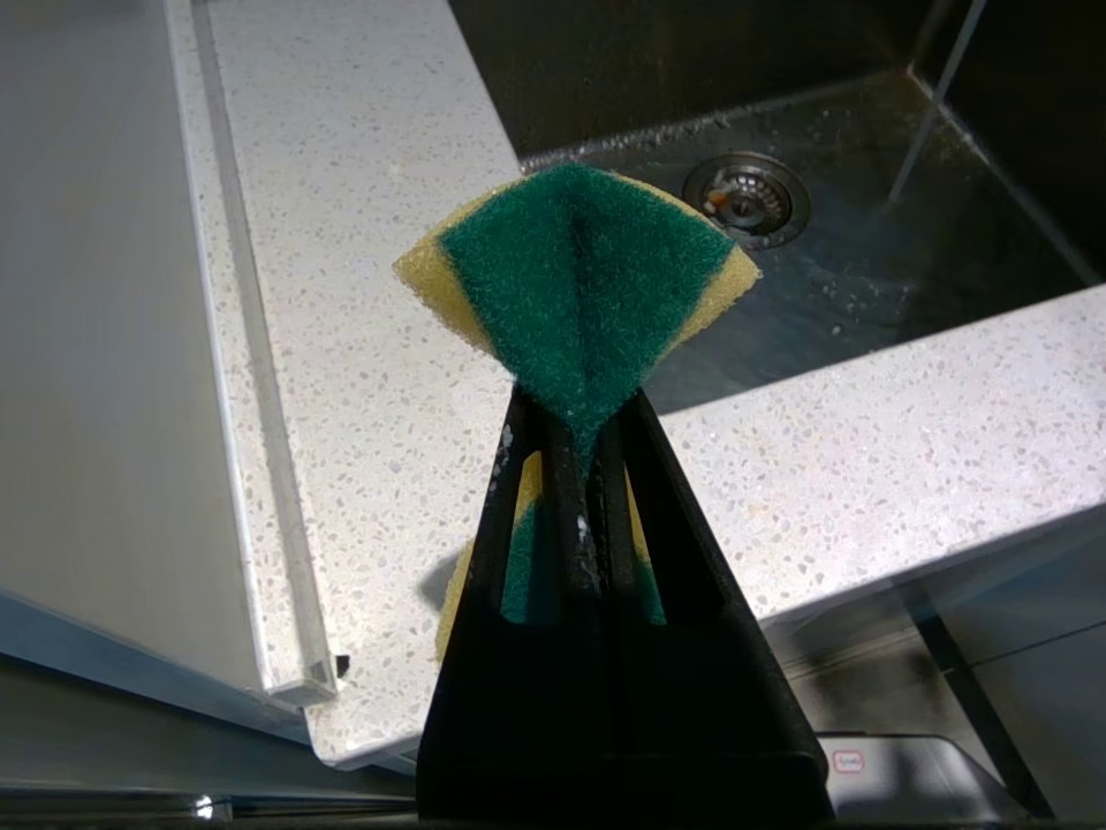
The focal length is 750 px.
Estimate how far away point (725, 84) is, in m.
0.72
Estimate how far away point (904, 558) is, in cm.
32.2
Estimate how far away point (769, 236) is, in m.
0.68
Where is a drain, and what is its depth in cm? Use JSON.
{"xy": [742, 188], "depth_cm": 71.0}
